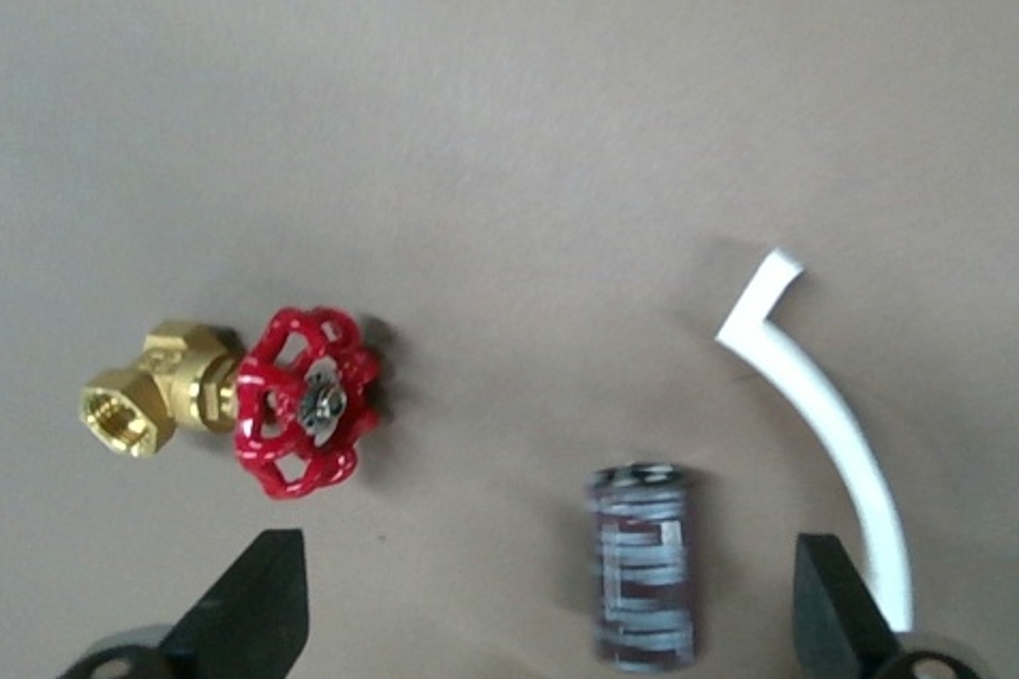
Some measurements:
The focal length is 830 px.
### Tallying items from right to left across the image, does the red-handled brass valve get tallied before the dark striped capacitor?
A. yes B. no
B. no

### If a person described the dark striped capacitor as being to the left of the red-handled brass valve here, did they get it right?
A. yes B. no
B. no

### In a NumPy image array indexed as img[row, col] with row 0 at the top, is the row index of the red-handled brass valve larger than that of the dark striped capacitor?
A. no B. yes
A. no

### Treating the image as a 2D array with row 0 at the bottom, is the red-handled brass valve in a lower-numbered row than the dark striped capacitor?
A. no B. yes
A. no

